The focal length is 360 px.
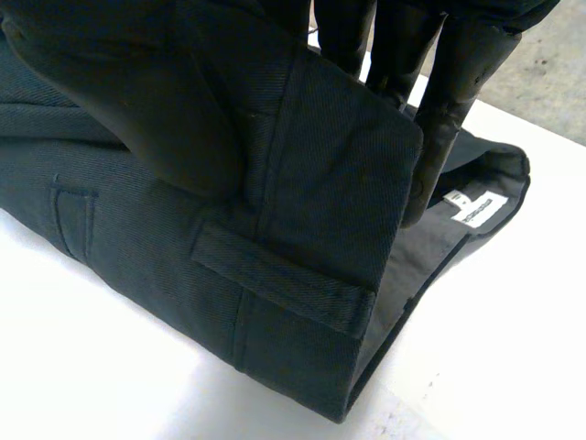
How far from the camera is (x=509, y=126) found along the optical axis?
19.76 inches

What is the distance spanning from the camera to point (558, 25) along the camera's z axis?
47.5 centimetres

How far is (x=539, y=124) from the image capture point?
0.528m

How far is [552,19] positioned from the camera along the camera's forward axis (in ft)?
1.560

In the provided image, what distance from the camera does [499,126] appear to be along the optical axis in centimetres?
49.5

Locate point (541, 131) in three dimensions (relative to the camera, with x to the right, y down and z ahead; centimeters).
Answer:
(36.1, -12.3, 51.3)

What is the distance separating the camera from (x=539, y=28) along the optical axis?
19.17 inches

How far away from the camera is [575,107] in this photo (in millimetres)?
497

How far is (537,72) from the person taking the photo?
19.96 inches

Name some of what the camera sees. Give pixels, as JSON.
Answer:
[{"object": "white label", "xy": [472, 206]}, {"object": "waistband", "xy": [320, 165]}]

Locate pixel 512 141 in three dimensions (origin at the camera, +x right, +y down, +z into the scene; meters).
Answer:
(0.287, -0.097, 0.461)
